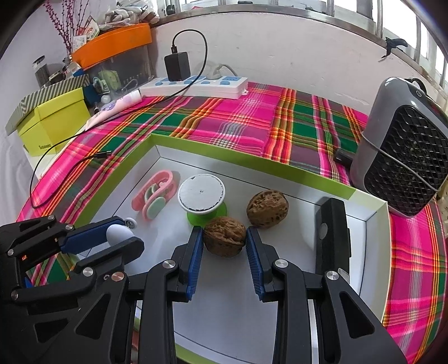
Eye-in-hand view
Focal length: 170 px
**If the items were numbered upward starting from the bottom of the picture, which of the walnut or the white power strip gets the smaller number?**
The walnut.

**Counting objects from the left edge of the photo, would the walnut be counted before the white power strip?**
No.

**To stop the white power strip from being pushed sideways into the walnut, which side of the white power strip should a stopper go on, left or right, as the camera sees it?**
Right.

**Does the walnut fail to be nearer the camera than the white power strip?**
No.

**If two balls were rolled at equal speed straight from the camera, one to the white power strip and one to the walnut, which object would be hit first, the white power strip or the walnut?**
The walnut.

